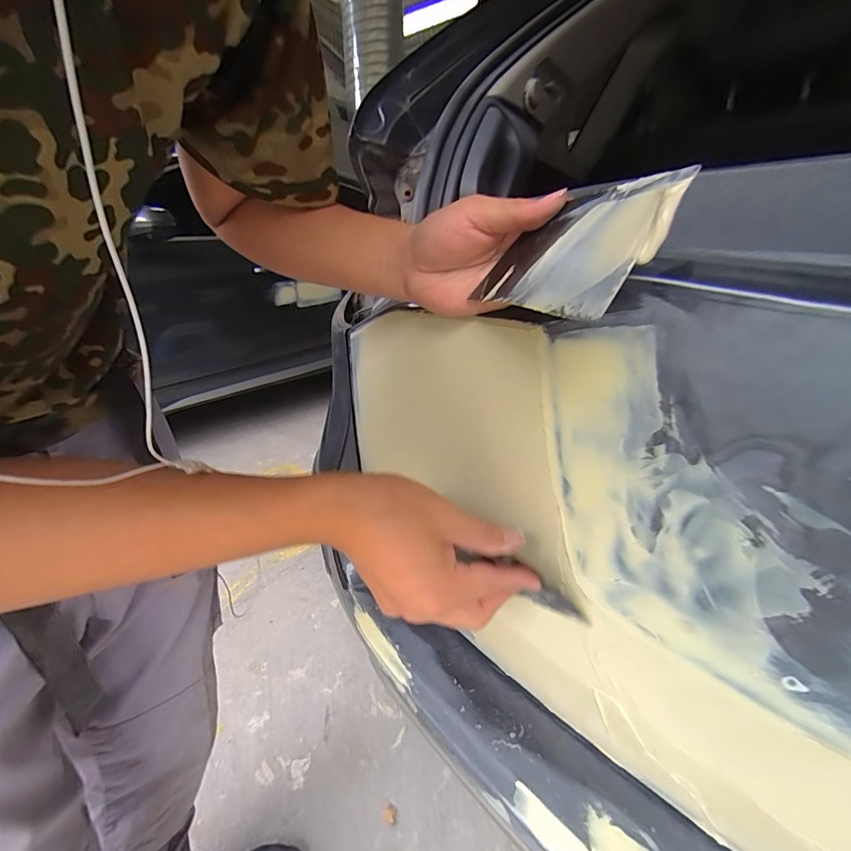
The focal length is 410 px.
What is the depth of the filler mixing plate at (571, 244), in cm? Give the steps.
Edges: (472, 297), (699, 167)
True size ≈ 14.3 cm
Apparent size = √((699 - 472)² + (297 - 167)²) = 262 px
Depth = focal length · true size / apparent size = 410 · 14.3 / 262 = 22.4 cm
